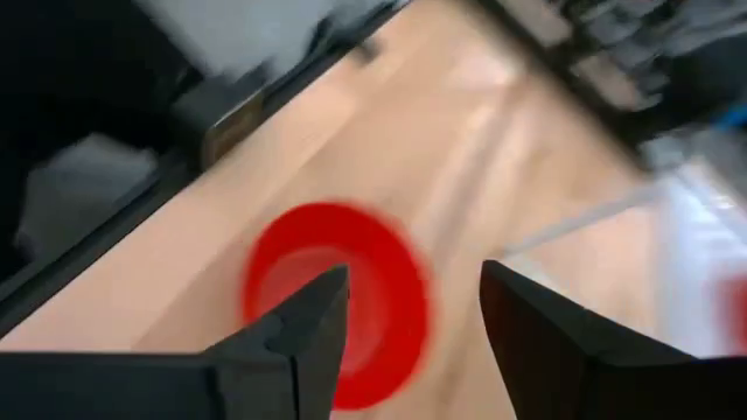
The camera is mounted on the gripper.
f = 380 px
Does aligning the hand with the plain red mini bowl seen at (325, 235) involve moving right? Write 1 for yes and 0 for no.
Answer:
0
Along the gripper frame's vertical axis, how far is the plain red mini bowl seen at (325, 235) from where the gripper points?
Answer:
5.2 cm down
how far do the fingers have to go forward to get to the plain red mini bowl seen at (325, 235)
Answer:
About 14.5 cm
